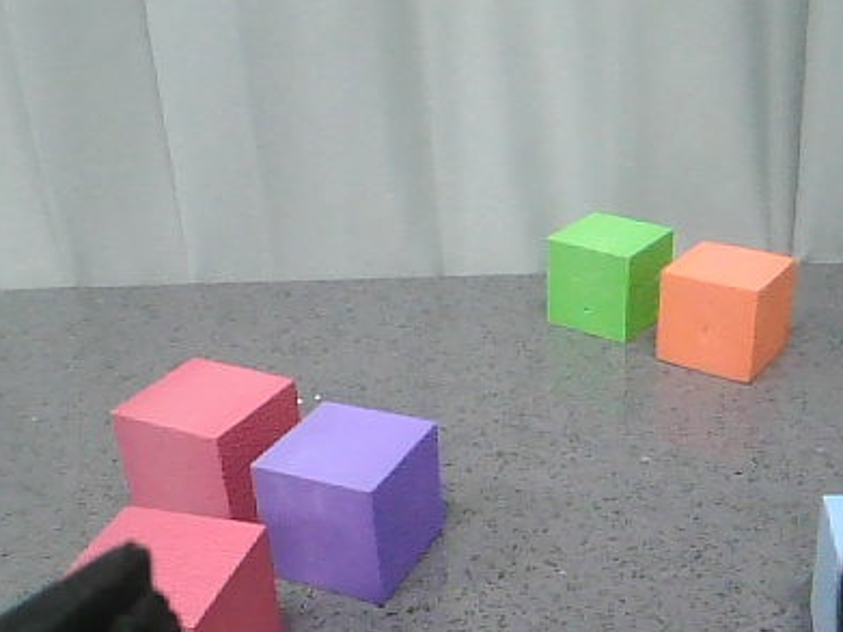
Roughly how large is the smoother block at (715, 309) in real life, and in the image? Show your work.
True span ≈ 8.4 cm
Edge pixels: (660, 299), (790, 323)
Span in the image = √((790 − 660)² + (323 − 299)²) = 132 px
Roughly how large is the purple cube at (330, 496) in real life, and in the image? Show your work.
True span ≈ 9.0 cm
Edge pixels: (255, 482), (442, 519)
Span in the image = √((442 − 255)² + (519 − 482)²) = 191 px
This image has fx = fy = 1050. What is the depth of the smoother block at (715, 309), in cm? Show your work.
Distance = focal length × true span ÷ span in the image = 1050 × 8.4 ÷ 132 = 66.8 cm
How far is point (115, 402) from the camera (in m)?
0.628
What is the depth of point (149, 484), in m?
0.503
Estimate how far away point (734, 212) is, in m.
0.771
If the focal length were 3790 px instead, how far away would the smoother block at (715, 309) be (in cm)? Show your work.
Distance = focal length × true span ÷ span in the image = 3790 × 8.4 ÷ 132 = 241.2 cm
